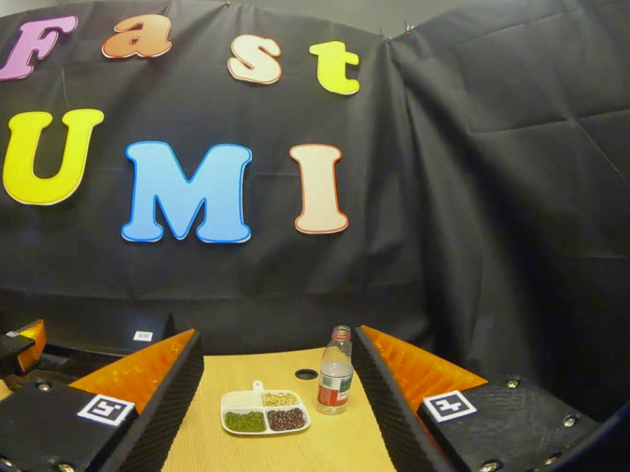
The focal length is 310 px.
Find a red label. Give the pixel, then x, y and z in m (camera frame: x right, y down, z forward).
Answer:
(335, 383), at (0.045, 0.295, 0.471)

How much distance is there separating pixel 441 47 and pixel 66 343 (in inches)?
57.02

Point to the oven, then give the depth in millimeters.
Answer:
[114, 342], 365 millimeters

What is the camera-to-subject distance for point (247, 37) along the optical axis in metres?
0.771

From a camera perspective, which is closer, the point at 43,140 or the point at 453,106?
the point at 43,140

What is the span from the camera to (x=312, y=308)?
843 millimetres

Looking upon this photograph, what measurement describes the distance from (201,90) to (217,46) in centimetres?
20.7

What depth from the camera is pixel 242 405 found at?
18.58 inches

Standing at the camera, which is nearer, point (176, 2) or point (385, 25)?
point (176, 2)

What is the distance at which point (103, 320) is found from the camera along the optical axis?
428 millimetres

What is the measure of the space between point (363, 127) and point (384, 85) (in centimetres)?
27.0

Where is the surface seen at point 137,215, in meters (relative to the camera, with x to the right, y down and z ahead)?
(-0.446, -0.050, 0.664)

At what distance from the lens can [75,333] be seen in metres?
0.352

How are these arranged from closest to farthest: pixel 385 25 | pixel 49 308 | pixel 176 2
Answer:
pixel 49 308 < pixel 176 2 < pixel 385 25

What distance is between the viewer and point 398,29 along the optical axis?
1.108 m

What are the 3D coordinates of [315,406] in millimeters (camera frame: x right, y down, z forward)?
(15, 383, 506)

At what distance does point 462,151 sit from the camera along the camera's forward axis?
843mm

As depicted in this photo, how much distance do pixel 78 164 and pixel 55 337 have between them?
0.530 m

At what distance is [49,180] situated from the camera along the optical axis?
1.811 feet
